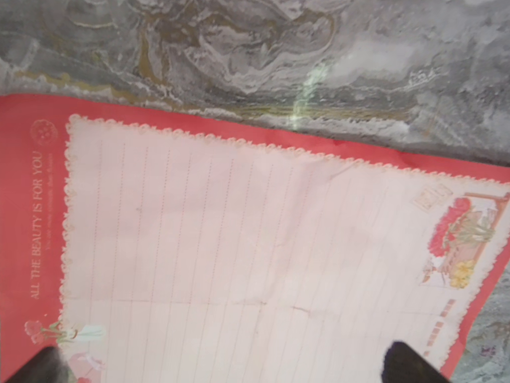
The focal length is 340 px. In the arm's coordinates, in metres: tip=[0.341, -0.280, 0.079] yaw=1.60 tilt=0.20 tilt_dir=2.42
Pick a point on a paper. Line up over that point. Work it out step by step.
Paper: at (224, 260)
Spot straight below the gripper: (206, 238)
Error right in the picture ≈ 0.009 m
Error up in the picture ≈ -0.012 m
Picture right, in the arm's axes = (cos(yaw), sin(yaw)) = (cos(1.60), sin(1.60)) = (-0.029, 1.000)
Picture up, in the arm's axes = (-sin(yaw), cos(yaw)) = (-1.000, -0.029)
Move = error right × picture right + error up × picture up = 0.009 × (-0.029, 1.000) + (-0.012) × (-1.000, -0.029) = (0.012, 0.009) m
Target = tip + move = (0.341, -0.280) + (0.012, 0.009) = (0.353, -0.271) m
Length of the move = √(0.012² + 0.009²) = 0.015 m
Lined up before the move (within 0.02 m)? 0.015 < 0.02, so yes
